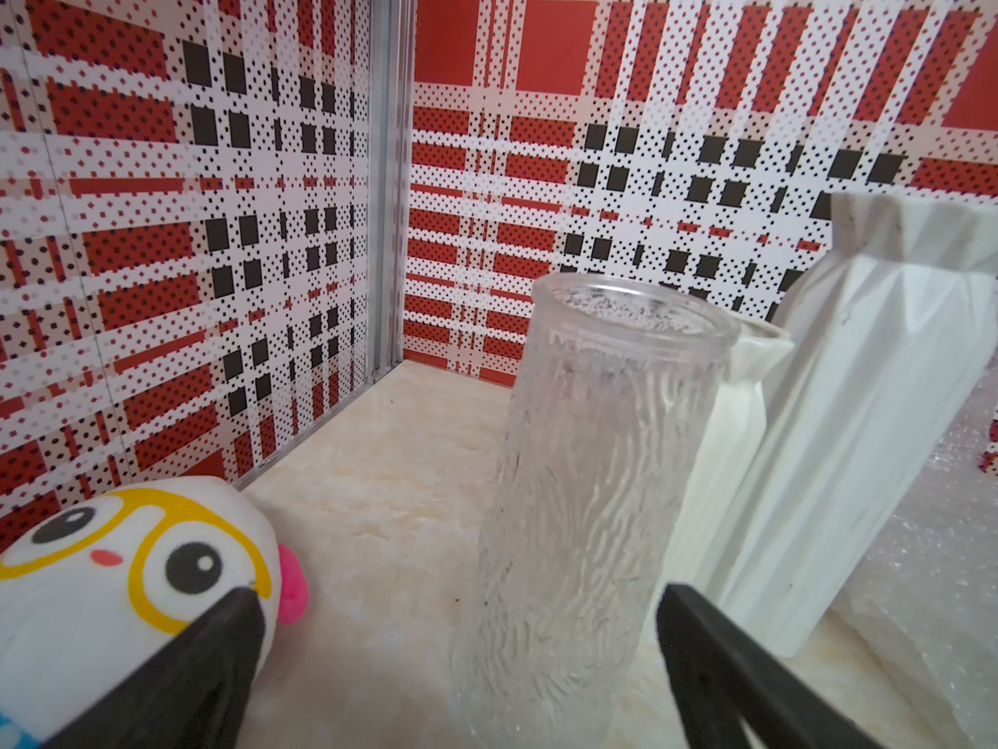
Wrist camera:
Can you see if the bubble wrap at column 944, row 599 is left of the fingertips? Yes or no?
no
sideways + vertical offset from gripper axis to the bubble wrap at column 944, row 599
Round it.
26 centimetres to the right, 12 centimetres down
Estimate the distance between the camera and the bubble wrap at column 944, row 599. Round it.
approx. 23 centimetres
